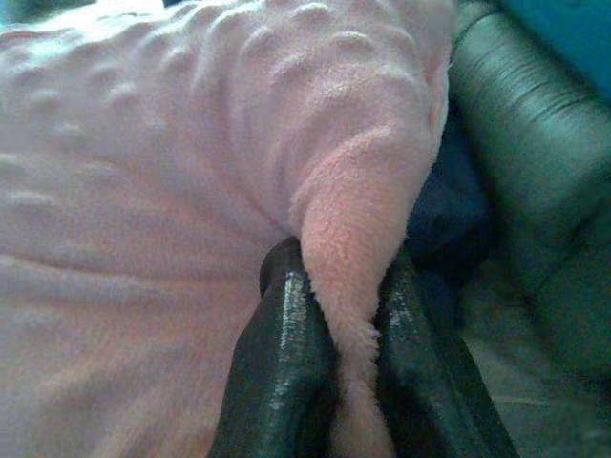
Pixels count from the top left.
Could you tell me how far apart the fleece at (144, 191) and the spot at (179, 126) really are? 2.2 cm.
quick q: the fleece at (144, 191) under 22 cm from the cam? Yes.
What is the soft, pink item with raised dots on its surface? It is a plush fabric item that resembles a blanket.
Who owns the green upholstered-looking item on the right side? The photo cannot show this.
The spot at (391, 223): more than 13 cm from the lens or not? No.
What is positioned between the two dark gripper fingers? A fold of the pink fabric is positioned between the gripper fingers.
